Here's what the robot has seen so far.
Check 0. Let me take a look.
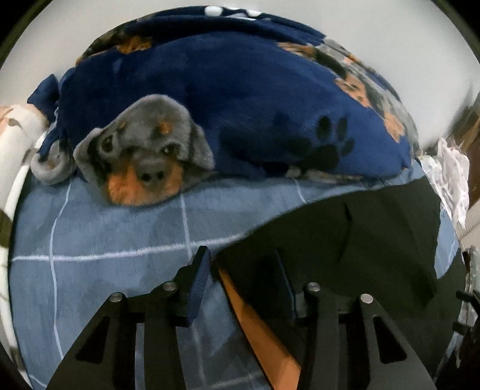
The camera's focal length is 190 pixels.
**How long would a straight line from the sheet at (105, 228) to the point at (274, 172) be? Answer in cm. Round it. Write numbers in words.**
Sixteen centimetres

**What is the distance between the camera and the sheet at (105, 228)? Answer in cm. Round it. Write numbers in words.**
Twelve centimetres

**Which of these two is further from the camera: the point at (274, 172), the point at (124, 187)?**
The point at (274, 172)

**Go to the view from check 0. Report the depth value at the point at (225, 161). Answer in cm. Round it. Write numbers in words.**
Fourteen centimetres

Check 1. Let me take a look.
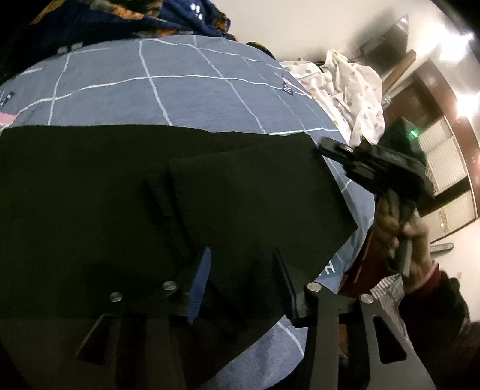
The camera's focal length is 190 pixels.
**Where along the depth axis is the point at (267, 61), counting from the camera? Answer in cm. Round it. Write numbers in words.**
Forty-three centimetres

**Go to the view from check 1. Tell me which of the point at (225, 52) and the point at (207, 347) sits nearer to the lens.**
The point at (207, 347)

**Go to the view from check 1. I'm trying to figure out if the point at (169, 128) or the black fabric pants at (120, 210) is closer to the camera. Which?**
The black fabric pants at (120, 210)

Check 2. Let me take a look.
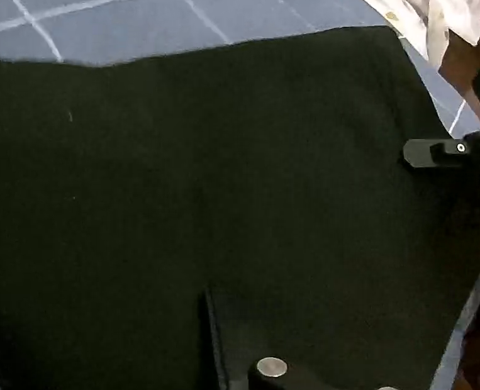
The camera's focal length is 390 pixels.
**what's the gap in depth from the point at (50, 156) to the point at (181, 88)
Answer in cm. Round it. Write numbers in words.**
Six centimetres

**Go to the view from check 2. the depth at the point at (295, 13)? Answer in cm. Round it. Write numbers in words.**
Thirty-six centimetres

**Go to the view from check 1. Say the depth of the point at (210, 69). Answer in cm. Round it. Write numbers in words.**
Twenty-four centimetres

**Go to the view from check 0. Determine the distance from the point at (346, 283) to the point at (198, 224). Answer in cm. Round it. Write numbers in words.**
Fourteen centimetres

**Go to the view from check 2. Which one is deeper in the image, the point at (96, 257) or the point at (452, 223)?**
The point at (452, 223)

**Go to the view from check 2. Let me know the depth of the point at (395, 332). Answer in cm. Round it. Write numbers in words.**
Seventeen centimetres

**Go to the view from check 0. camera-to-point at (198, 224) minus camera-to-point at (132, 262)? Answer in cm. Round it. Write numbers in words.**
Three centimetres

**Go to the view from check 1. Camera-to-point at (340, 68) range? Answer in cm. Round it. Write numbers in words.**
Seventy centimetres

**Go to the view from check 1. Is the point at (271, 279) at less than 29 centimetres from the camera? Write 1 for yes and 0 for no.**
1

